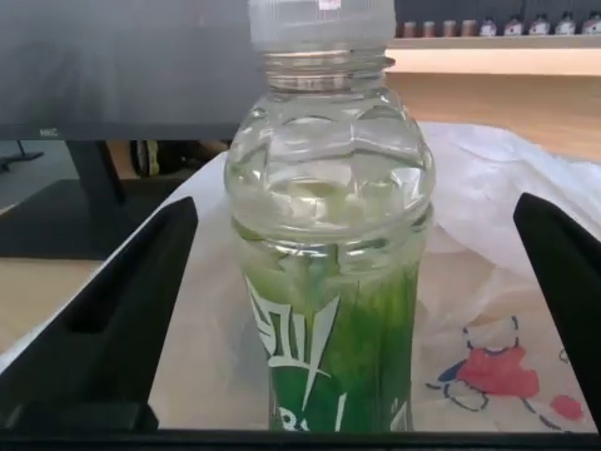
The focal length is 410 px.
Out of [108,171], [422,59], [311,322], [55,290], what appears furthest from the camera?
[108,171]

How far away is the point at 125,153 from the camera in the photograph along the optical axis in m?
0.605

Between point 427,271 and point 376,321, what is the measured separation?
0.528ft

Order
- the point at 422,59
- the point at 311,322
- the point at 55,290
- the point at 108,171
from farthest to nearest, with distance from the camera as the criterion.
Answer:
the point at 108,171 → the point at 55,290 → the point at 422,59 → the point at 311,322

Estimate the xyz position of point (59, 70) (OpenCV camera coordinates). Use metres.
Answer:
(-0.250, -0.161, 0.445)

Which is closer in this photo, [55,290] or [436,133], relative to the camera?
[436,133]

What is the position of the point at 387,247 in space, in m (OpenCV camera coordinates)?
(0.024, 0.006, 0.110)

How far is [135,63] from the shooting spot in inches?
16.72

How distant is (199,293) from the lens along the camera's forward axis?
20.8cm

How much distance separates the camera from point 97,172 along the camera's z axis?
0.516m

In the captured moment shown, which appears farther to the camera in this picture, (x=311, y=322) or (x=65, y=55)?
(x=65, y=55)

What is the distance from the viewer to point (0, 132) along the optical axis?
47.2 centimetres

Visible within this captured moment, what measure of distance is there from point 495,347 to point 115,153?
54.3 cm

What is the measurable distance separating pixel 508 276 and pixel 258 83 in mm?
276

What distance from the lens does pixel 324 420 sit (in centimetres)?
14.4

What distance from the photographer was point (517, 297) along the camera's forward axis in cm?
26.4

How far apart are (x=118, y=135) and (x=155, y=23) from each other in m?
0.123

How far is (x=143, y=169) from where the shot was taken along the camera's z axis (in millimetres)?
626

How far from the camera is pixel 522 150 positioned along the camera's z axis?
0.229 meters

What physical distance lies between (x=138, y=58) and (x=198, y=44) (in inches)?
2.69

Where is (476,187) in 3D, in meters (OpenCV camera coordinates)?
(0.105, -0.023, 0.238)

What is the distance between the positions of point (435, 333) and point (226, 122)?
0.913ft

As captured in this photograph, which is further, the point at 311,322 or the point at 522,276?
the point at 522,276
